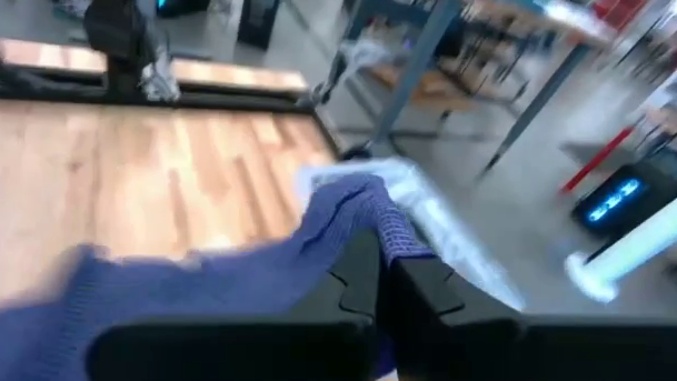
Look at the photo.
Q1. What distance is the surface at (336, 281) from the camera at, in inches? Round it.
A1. Its depth is about 3in.

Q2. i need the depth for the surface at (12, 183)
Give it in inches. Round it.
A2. Looks like 18in.

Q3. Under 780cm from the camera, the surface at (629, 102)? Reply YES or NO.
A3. YES

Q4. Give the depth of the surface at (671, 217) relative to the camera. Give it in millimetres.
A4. I'd say 1682mm.

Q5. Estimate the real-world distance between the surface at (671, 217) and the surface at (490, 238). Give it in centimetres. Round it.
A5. Straight line: 81cm.

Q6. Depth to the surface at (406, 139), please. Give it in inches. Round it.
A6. Depth: 92in.

